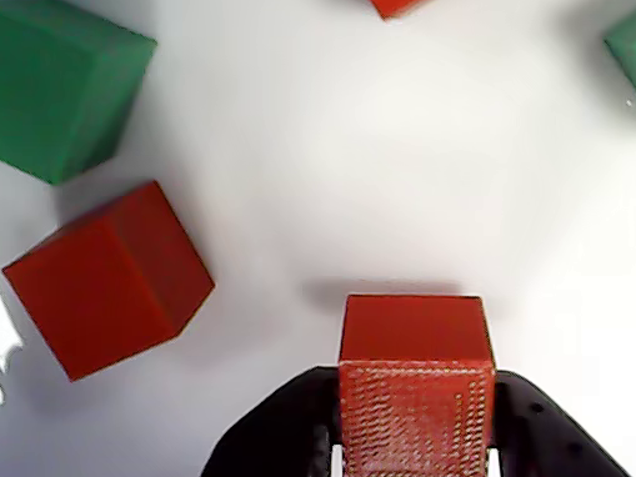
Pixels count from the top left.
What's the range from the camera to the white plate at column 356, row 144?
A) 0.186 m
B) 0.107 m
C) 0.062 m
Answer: B) 0.107 m
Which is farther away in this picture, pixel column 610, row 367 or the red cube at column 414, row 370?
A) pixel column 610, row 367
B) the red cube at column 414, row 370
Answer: A) pixel column 610, row 367
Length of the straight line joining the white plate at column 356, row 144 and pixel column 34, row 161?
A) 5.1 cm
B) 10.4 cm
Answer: A) 5.1 cm
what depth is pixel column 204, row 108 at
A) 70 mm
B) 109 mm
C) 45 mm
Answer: B) 109 mm
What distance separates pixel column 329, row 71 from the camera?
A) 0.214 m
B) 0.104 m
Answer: B) 0.104 m
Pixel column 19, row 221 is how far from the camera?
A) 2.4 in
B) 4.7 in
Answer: B) 4.7 in
